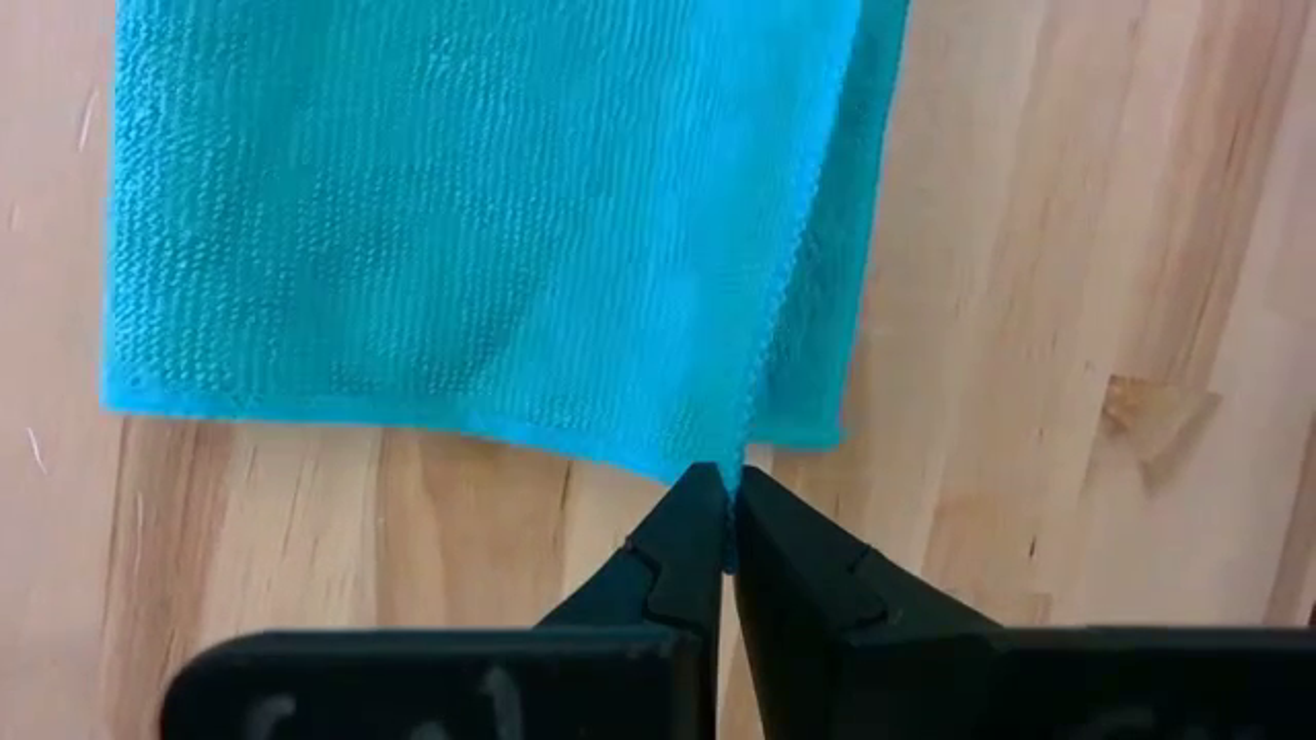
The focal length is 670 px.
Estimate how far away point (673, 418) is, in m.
0.137
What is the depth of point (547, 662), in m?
0.035
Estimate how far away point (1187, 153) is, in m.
0.168
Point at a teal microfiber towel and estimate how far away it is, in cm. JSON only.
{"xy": [490, 214], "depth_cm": 12.9}
